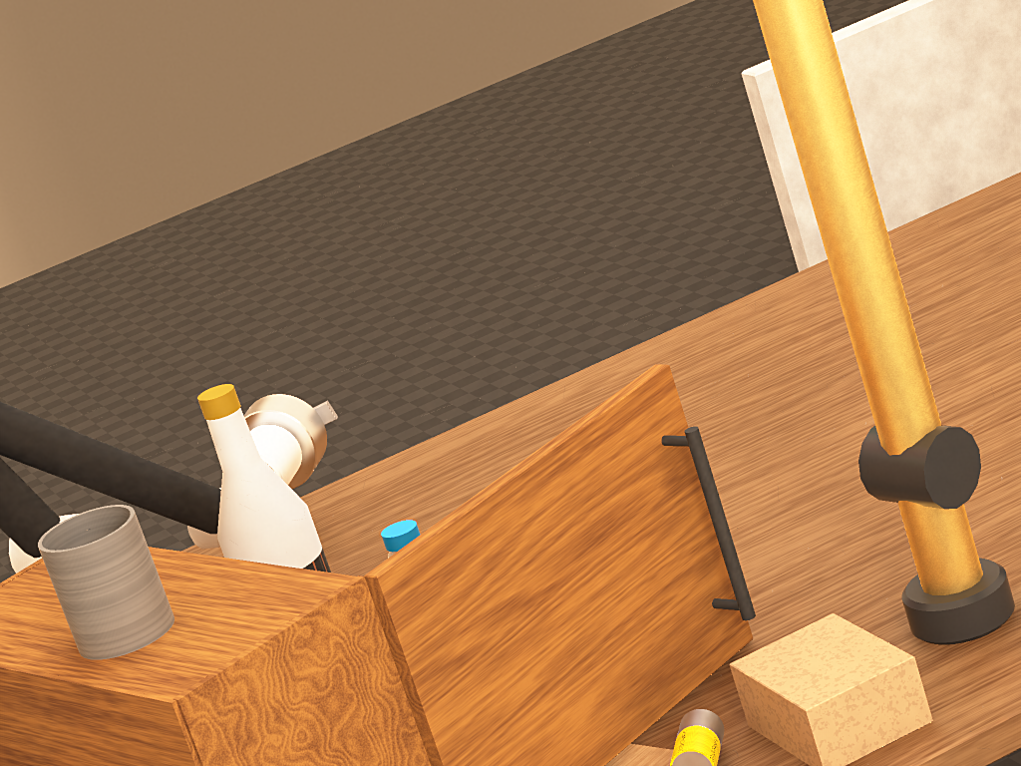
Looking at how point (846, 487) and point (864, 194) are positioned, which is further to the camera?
point (846, 487)

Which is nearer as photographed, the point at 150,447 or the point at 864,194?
the point at 864,194

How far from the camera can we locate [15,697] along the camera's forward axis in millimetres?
2144

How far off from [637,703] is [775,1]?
54.0 cm

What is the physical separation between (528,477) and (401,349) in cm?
320.4

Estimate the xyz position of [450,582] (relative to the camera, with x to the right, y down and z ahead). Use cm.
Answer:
(-4.2, 14.1, 213.6)

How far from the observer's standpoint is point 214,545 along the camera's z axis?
268.2 cm

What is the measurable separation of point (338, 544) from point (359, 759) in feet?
2.52

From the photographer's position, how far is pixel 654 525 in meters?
2.29

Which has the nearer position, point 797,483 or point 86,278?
point 797,483

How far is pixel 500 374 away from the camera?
5.10 metres

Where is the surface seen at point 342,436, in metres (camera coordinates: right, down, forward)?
(-0.280, 0.089, 5.050)

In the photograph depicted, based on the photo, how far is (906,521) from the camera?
2.27 meters

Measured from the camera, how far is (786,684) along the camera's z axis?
2.17 meters

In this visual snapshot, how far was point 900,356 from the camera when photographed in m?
2.21

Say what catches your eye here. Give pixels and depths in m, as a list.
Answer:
- mug (106, 581): 2.074 m
- battery (698, 739): 2.184 m

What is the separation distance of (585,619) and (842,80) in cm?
43.8

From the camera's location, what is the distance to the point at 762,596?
2.46 meters
